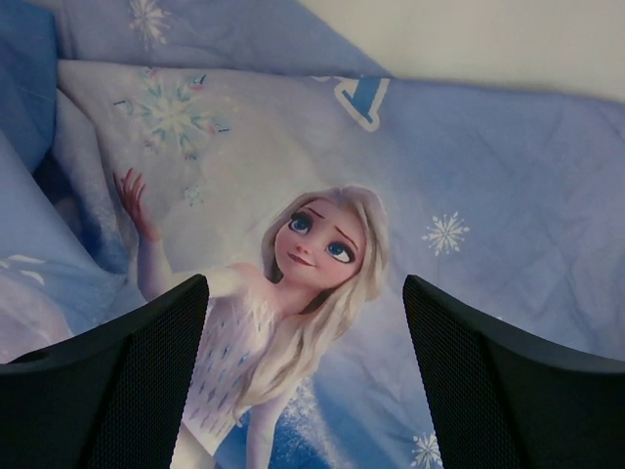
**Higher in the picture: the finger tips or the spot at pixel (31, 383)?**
the finger tips

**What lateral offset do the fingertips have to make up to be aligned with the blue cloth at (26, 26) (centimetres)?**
16.1 centimetres to the left

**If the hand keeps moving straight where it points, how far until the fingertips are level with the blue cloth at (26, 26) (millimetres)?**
approx. 154 millimetres

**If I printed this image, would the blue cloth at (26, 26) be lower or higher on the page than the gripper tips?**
higher

